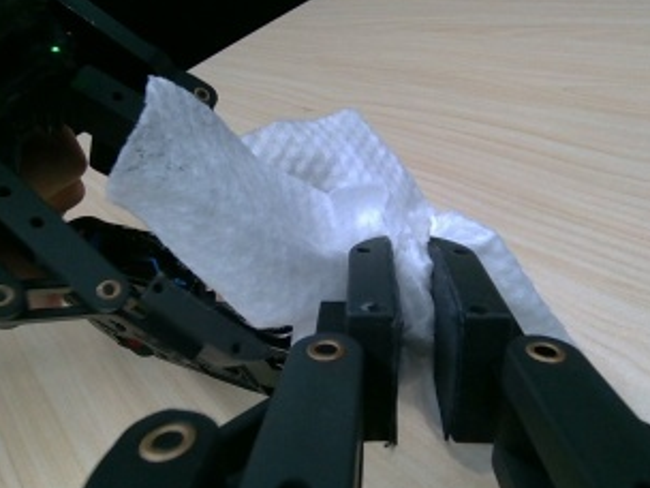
Find the depth of the white wipe near (317, 223). Round it. 10 centimeters
Give me the depth of the spot at pixel (315, 146). Round it. 12 centimeters
Distance of the spot at pixel (418, 319) from camera < 20 centimeters? (Y/N) Y
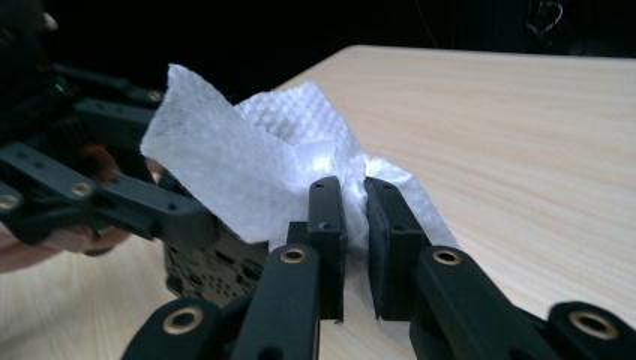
Find the depth of the bunched wipe near (248, 159). Round it. 9 centimeters
Give me the depth of the spot at pixel (234, 149). Round it. 9 centimeters
Distance of the car near (213, 270) from camera < 30 centimeters? (Y/N) Y
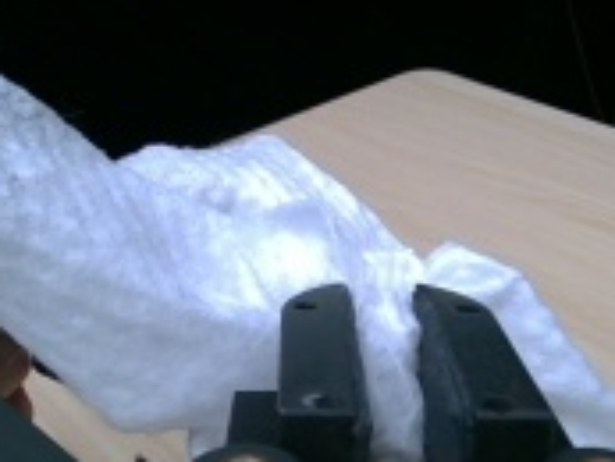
Find the depth of the spot at pixel (108, 389). Round it. 10 centimeters
Give me the depth of the wipe near (154, 275). Round it. 9 centimeters
Distance of the spot at pixel (485, 357) from camera < 4 centimeters? (Y/N) N
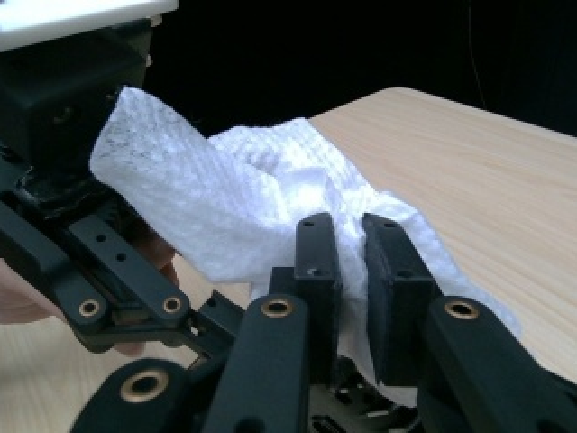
Find the depth of the spot at pixel (183, 179). Round it. 8 centimeters
Give me the depth of the wipe near (231, 197). Round it. 9 centimeters
Distance of the spot at pixel (354, 82) from camera < 70 centimeters? (Y/N) N
